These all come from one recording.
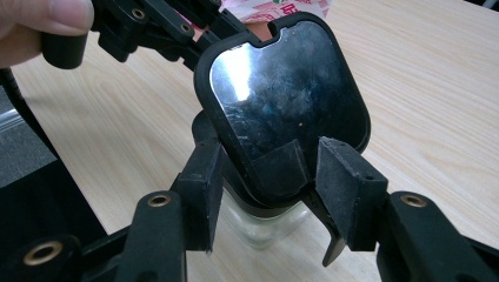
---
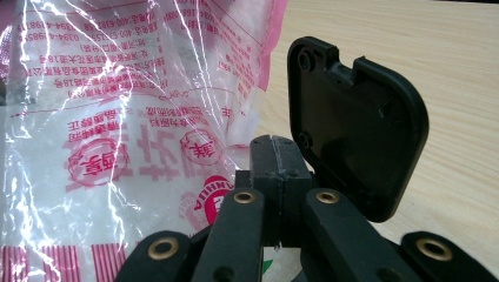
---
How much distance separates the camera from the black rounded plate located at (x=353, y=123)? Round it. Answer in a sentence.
The black rounded plate located at (x=353, y=123) has a depth from the camera of 10 centimetres.
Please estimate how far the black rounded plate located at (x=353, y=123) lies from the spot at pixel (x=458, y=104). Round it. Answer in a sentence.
As the crow flies, the black rounded plate located at (x=353, y=123) to the spot at pixel (x=458, y=104) is 24 centimetres.
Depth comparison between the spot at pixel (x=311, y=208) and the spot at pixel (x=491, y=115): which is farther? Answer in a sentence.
Of the spot at pixel (x=311, y=208) and the spot at pixel (x=491, y=115), the more remote from the camera is the spot at pixel (x=491, y=115).
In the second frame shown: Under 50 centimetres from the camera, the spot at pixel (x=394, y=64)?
yes
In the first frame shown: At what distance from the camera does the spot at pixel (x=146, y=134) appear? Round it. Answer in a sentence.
Looking through the camera, the spot at pixel (x=146, y=134) is about 24 centimetres away.
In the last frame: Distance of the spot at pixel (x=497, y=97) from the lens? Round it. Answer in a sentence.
The estimated depth of the spot at pixel (x=497, y=97) from the camera is 26 centimetres.
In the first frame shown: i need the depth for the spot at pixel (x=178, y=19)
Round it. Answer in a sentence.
The spot at pixel (x=178, y=19) sits 13 centimetres from the camera.
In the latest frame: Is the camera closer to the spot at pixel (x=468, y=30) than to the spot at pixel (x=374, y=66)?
no
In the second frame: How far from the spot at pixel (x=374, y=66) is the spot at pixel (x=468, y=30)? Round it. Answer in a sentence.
A straight line from the spot at pixel (x=468, y=30) to the spot at pixel (x=374, y=66) would be 38 centimetres long.
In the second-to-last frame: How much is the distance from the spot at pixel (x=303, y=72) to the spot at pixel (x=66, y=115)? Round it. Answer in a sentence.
Between the spot at pixel (x=303, y=72) and the spot at pixel (x=66, y=115), the distance is 25 centimetres.
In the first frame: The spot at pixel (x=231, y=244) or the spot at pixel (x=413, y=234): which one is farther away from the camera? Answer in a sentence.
Between the spot at pixel (x=231, y=244) and the spot at pixel (x=413, y=234), the one lying at greater depth is the spot at pixel (x=231, y=244).
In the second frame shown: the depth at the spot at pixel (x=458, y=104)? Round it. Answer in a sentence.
The spot at pixel (x=458, y=104) is at a depth of 26 centimetres.
